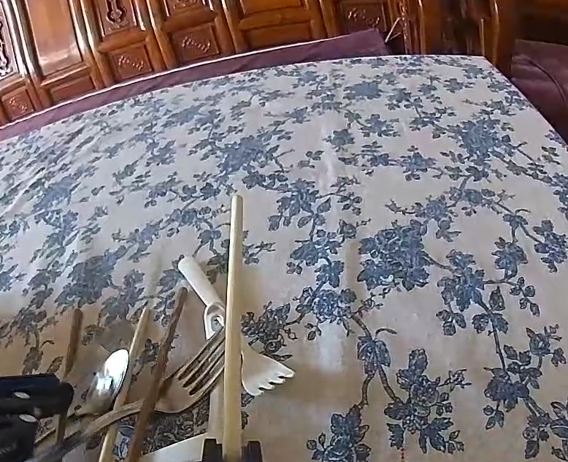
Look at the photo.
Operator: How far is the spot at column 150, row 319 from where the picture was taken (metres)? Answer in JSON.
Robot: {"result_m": 0.283}
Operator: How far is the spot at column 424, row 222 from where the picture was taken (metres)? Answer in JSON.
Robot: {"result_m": 0.314}
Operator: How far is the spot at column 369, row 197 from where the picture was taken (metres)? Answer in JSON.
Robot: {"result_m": 0.348}
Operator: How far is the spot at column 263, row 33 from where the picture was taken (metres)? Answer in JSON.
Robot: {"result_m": 1.228}
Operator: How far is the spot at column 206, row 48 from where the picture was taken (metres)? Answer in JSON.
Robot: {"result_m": 1.269}
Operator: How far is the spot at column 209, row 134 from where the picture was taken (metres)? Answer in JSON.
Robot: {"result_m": 0.503}
